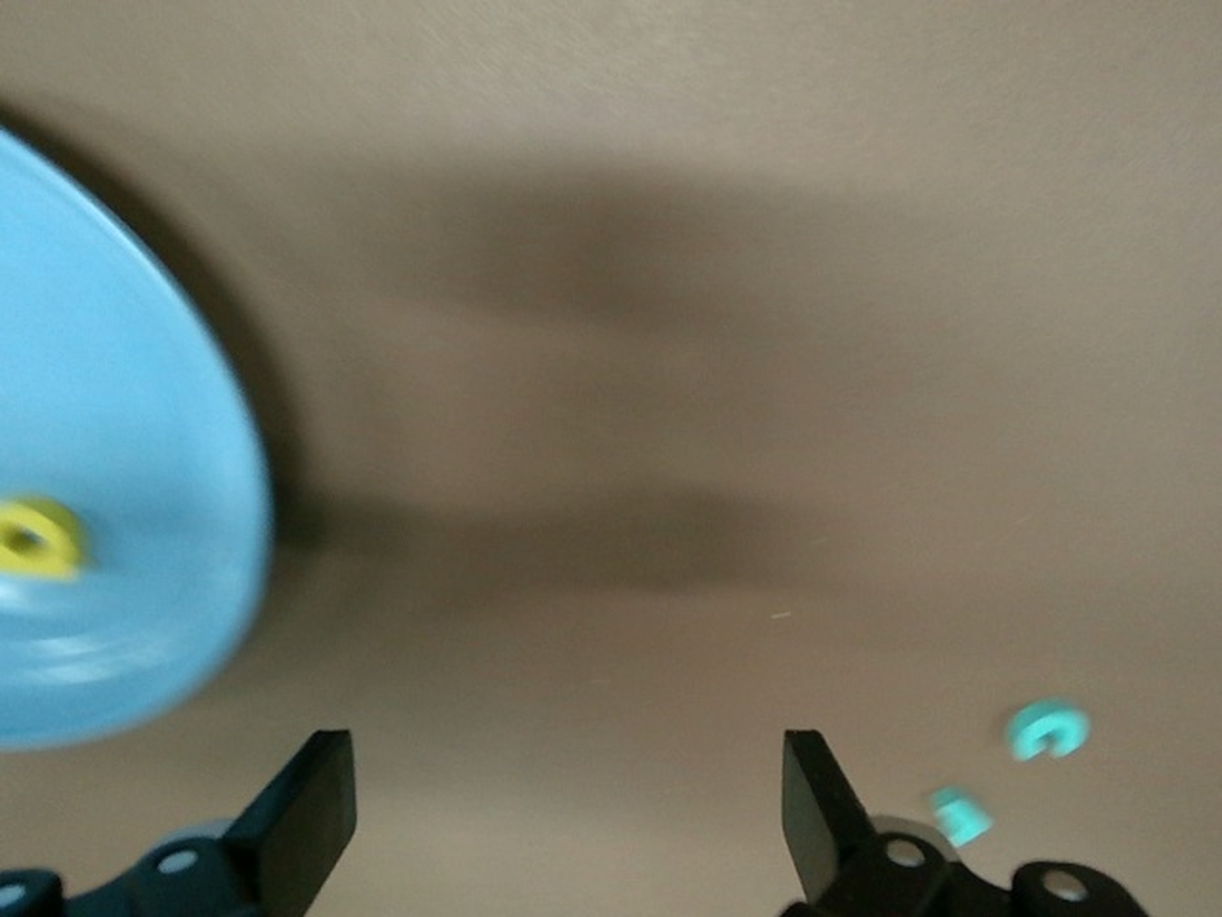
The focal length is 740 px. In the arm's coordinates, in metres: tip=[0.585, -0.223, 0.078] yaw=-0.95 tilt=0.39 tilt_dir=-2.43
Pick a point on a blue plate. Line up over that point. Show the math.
Blue plate: pixel (105, 554)
Spot straight below the gripper: (574, 535)
Error right in the picture ≈ -0.144 m
Error up in the picture ≈ 0.005 m (measured parallel to the ground, though from here the point appears below the landing spot)
Picture right, in the arm's axes = (cos(yaw), sin(yaw)) = (cos(-0.95), sin(-0.95)) = (0.582, -0.813)
Picture up, in the arm's axes = (-sin(yaw), cos(yaw)) = (0.813, 0.582)
Move = error right × picture right + error up × picture up = -0.144 × (0.582, -0.813) + 0.005 × (0.813, 0.582) = (-0.080, 0.120) m
New position = tip + move = (0.585, -0.223) + (-0.080, 0.120) = (0.505, -0.103) m
Distance to move = √((-0.080)² + 0.120²) = 0.144 m
Already lined up (within 0.02 m)? 0.144 ≥ 0.02, so no
